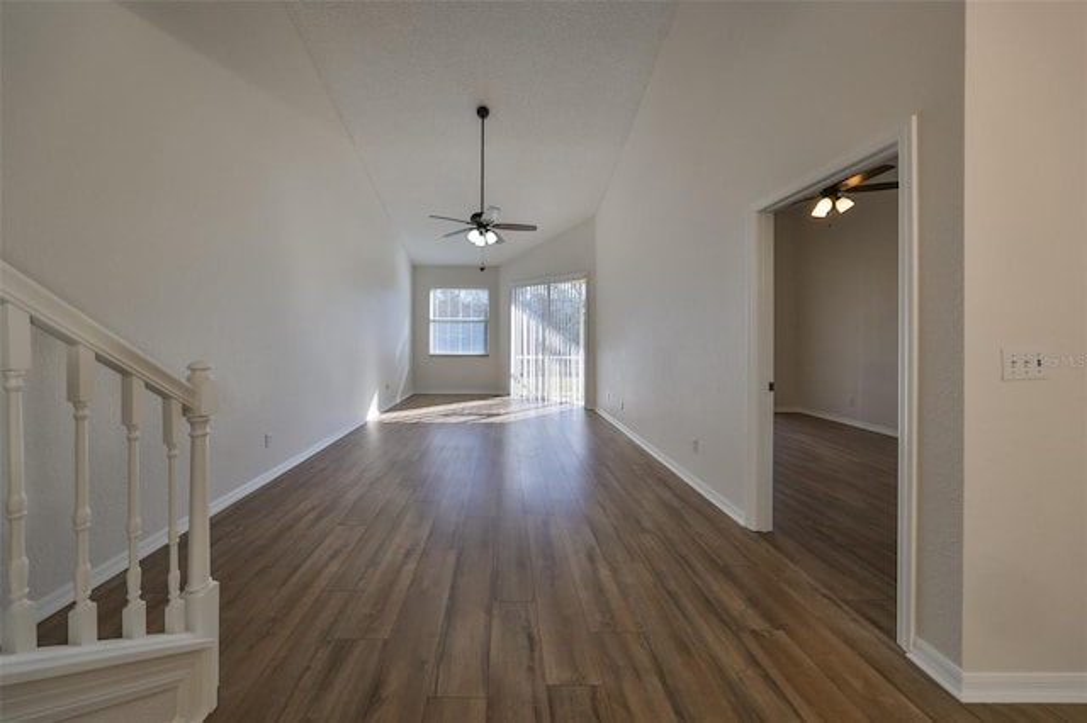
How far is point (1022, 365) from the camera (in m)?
1.507
